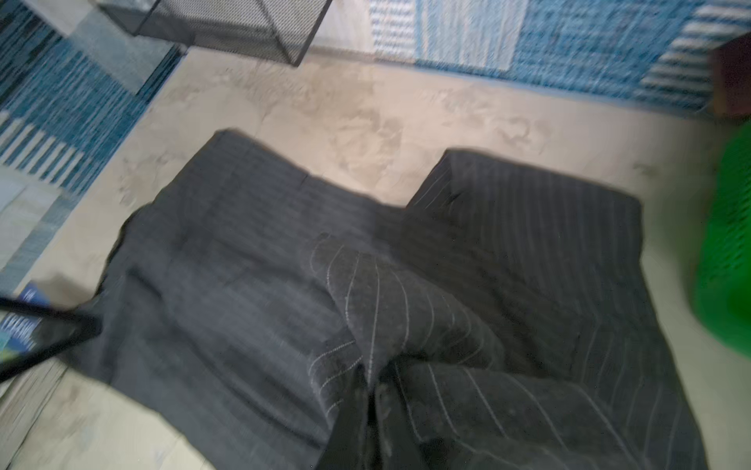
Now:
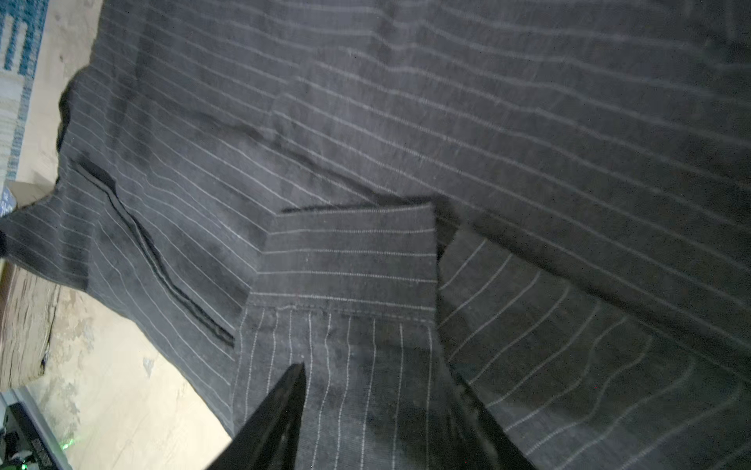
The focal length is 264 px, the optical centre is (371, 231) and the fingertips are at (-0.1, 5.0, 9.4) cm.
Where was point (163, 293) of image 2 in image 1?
[214, 385]
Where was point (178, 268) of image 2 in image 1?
[224, 366]
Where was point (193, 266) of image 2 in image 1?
[239, 365]
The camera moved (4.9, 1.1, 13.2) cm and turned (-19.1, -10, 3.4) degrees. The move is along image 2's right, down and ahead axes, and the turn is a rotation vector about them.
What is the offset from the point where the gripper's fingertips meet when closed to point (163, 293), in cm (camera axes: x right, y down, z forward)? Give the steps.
Match in image 1: (214, 385)
Lens distortion: small
With the camera's turn undone = (214, 385) rotated by (19.1, 10, -3.4) degrees = (290, 282)
Parallax in x = 290 - 163 = 127 px
Pixels from centre = 290 - 371 = -81 px
Depth = (focal length · move right - pixels from centre · move ahead) / parallax = (264 · 4.9 - (-81) · 13.2) / 127 = (1293.6 - (-1069.2)) / 127 = 2362.8 / 127 = 18.6 cm
Right of the camera ≈ -14.7 cm
Down from the camera ≈ 4.0 cm
From the fingertips = (right, down, depth) - fingertips = (-14.7, 4.0, 18.6) - (-0.1, 5.0, 9.4) = (-14.6, -1.0, 9.2) cm
Between the fingers? no
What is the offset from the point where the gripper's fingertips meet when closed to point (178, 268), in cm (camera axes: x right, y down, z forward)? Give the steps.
Match in image 1: (224, 366)
Lens distortion: small
With the camera's turn undone = (224, 366) rotated by (19.1, 10, -3.4) degrees = (295, 268)
Parallax in x = 295 - 178 = 117 px
Pixels from centre = 295 - 371 = -76 px
Depth = (focal length · move right - pixels from centre · move ahead) / parallax = (264 · 4.9 - (-76) · 13.2) / 117 = (1293.6 - (-1003.2)) / 117 = 2296.8 / 117 = 19.6 cm
Right of the camera ≈ -14.4 cm
Down from the camera ≈ 2.6 cm
From the fingertips = (right, down, depth) - fingertips = (-14.4, 2.6, 19.6) - (-0.1, 5.0, 9.4) = (-14.3, -2.4, 10.2) cm
Between the fingers? no
